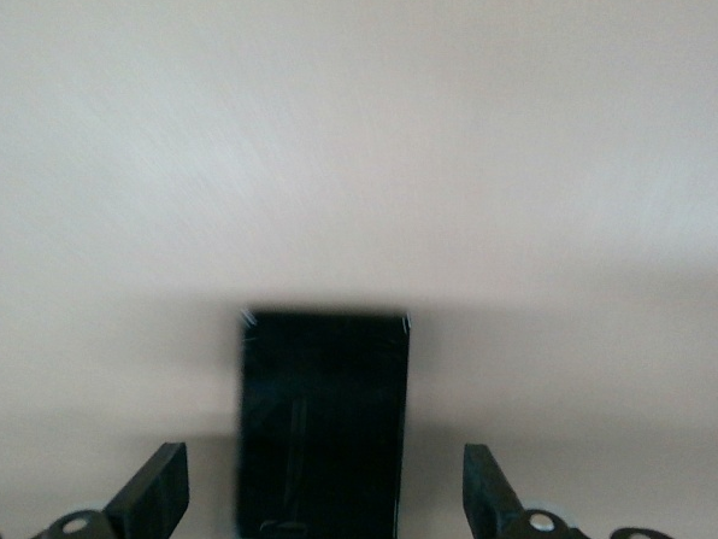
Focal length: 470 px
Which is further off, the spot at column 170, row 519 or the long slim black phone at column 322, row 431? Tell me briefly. The long slim black phone at column 322, row 431, I'd say.
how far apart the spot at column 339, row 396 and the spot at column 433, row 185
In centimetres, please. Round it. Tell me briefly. Around 10 cm.
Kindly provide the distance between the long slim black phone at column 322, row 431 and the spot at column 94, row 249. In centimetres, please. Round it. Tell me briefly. About 12 cm apart.
